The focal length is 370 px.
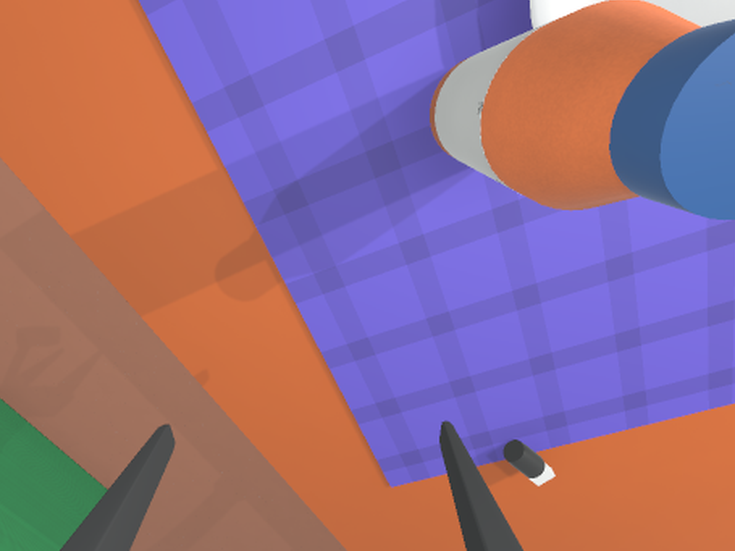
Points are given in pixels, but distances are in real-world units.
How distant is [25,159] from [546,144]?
0.848ft

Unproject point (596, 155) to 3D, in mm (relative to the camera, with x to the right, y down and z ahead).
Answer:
(46, -25, 79)

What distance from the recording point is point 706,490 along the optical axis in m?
0.321

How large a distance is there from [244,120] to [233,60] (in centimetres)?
2.7

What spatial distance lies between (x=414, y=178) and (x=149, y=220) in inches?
6.14

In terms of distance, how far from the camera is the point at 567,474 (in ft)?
1.019

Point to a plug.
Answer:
(527, 462)

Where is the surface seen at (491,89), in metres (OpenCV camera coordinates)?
(0.034, -0.052, 0.107)

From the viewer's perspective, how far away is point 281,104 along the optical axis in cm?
18.9

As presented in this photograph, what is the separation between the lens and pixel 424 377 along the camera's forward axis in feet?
0.865

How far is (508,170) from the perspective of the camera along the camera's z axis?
10.5cm

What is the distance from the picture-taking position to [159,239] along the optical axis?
0.717 feet

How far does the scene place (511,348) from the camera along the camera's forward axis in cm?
25.5

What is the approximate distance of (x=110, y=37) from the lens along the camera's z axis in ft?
0.576

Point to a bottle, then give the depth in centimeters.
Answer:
[676,120], 5.9 centimeters
